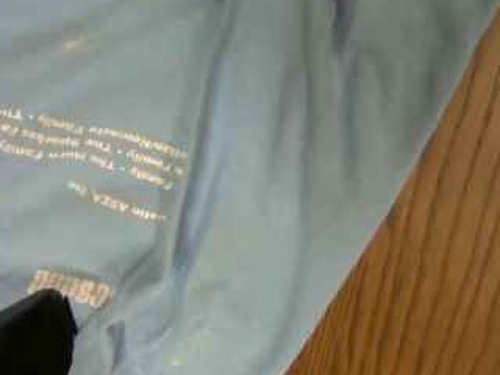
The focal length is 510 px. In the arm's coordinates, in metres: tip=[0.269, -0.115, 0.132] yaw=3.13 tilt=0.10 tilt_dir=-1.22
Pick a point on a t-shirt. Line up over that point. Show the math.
T-shirt: at (122, 133)
Spot straight below the gripper: (320, 106)
Error right in the picture ≈ -0.093 m
Error up in the picture ≈ -0.015 m
Picture right, in the arm's axes = (cos(yaw), sin(yaw)) = (cos(3.13), sin(3.13)) = (-1.000, 0.012)
Picture up, in the arm's axes = (-sin(yaw), cos(yaw)) = (-0.012, -1.000)
Move = error right × picture right + error up × picture up = -0.093 × (-1.000, 0.012) + (-0.015) × (-0.012, -1.000) = (0.093, 0.014) m
Goal = tip + move = (0.269, -0.115) + (0.093, 0.014) = (0.362, -0.101) m
Length of the move = √(0.093² + 0.014²) = 0.094 m
Lined up already (within 0.02 m)? 0.094 ≥ 0.02, so no
